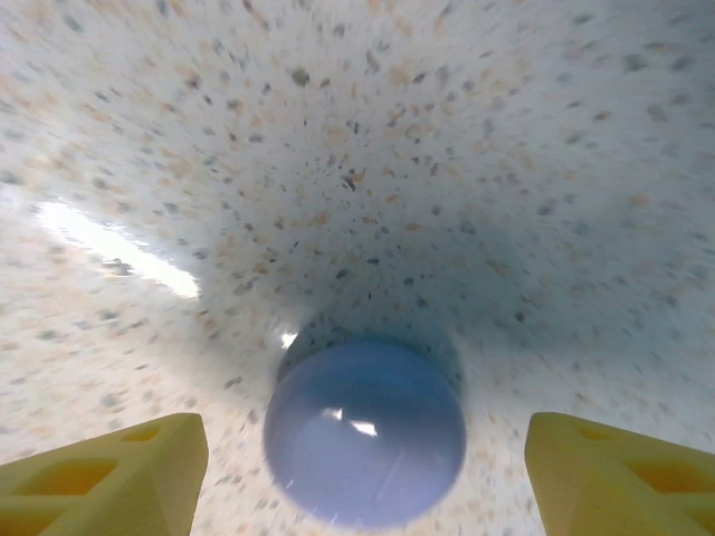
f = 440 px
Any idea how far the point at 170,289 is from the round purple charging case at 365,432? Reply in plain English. Looks like 5.8 cm.
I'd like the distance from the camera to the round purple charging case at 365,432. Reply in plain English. It's roughly 9.5 cm from the lens.
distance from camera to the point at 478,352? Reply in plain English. 11.3 cm or so.
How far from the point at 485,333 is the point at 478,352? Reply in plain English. Best guess: 0.6 cm.
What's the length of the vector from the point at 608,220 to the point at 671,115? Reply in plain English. About 2.5 cm, straight-line.
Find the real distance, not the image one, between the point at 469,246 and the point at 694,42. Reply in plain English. It comes to 6.2 cm.
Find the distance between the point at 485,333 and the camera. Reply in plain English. Looks like 11.1 cm.
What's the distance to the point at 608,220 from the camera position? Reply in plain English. Roughly 10.2 cm from the viewpoint.
